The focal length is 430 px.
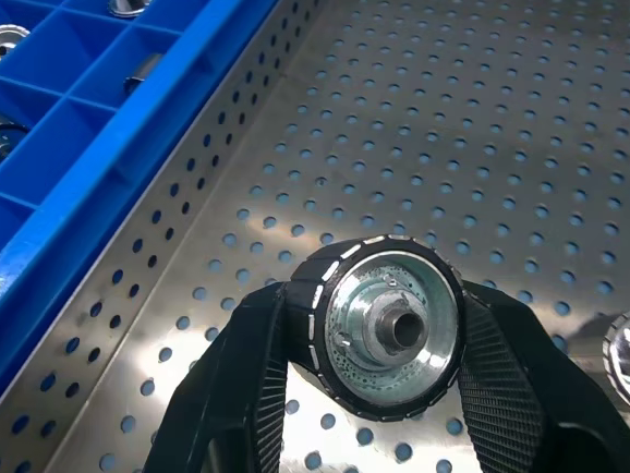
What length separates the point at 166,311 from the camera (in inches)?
8.20

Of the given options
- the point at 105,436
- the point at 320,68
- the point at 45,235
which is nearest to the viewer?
the point at 45,235

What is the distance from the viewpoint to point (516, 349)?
0.070 metres

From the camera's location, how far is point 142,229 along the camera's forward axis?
189mm

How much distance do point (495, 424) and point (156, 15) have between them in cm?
27.2

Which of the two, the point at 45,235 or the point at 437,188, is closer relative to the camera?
the point at 45,235

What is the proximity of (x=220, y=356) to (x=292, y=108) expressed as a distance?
8.66 inches

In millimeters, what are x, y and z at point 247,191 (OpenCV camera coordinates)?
(-37, -25, 240)

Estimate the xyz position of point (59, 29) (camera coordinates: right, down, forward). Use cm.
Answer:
(-14.9, -12.0, 25.4)

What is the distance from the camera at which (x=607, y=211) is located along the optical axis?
0.706 feet

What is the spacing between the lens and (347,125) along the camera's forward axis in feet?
0.846

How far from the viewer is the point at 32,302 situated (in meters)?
0.154

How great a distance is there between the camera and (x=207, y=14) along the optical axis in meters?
0.214

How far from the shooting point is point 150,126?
0.616 ft

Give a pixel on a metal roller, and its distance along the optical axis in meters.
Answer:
(388, 328), 0.081 meters

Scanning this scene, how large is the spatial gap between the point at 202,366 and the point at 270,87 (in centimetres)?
22.9

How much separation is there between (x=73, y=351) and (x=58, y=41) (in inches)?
7.36

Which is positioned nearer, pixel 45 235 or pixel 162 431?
pixel 162 431
